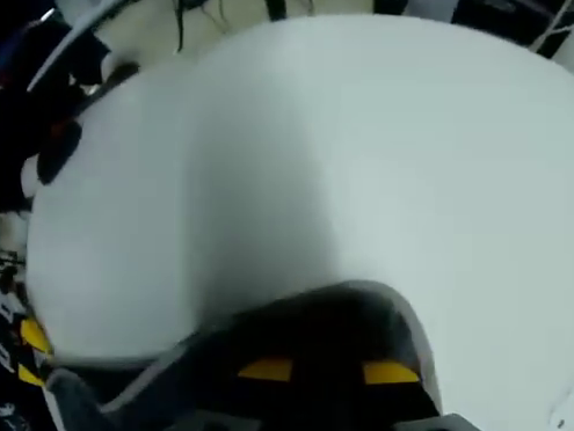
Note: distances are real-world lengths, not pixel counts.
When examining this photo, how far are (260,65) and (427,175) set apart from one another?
167mm

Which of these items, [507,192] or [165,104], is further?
[165,104]

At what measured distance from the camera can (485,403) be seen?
0.266 ft

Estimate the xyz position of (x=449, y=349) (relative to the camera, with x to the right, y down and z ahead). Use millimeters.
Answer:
(90, 74, 101)

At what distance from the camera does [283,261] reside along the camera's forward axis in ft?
0.43

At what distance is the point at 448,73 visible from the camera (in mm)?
167

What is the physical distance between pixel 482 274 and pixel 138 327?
225 millimetres

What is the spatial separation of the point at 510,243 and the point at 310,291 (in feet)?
0.46

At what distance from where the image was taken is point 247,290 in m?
0.13

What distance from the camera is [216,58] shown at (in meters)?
0.21

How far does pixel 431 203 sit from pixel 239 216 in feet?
0.38

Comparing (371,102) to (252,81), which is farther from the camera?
(252,81)

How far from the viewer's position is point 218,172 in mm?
157

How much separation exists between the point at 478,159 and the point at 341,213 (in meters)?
0.11

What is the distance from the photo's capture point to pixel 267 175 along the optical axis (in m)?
0.15

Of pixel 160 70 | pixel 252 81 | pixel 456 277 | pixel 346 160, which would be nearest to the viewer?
pixel 456 277

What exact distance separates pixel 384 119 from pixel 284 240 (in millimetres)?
108

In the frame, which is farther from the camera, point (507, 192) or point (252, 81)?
point (252, 81)

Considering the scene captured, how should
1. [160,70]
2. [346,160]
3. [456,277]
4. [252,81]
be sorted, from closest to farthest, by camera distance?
[456,277]
[346,160]
[252,81]
[160,70]

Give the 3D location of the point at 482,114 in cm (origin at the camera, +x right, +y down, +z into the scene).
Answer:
(16.1, -9.5, 14.8)

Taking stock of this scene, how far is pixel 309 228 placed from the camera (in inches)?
5.34

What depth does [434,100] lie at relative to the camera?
0.16 meters

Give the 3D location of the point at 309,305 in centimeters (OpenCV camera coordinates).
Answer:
(1.1, 4.6, 12.0)
